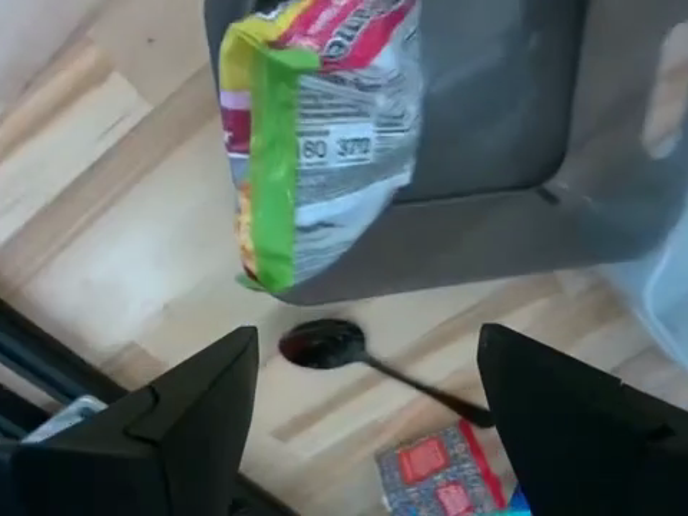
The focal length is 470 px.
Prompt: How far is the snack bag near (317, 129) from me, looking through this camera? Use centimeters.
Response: Its depth is about 14.6 cm.

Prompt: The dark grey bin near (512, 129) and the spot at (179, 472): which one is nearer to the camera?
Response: The closer one is the spot at (179, 472).

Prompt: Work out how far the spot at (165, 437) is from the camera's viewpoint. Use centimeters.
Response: That's 5.9 cm.

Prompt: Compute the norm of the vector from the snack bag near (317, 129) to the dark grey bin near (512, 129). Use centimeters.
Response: Around 16.6 cm, point to point.

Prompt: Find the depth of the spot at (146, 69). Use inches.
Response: Roughly 9.0 in from the viewpoint.

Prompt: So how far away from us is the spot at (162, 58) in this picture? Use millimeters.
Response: Its depth is about 227 mm.

